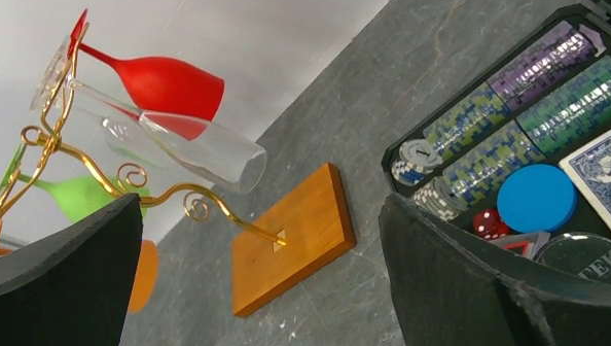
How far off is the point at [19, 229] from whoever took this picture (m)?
I'd estimate 0.902 m.

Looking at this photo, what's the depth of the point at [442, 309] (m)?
Roughly 0.101 m.

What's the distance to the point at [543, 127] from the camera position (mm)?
About 325 mm.

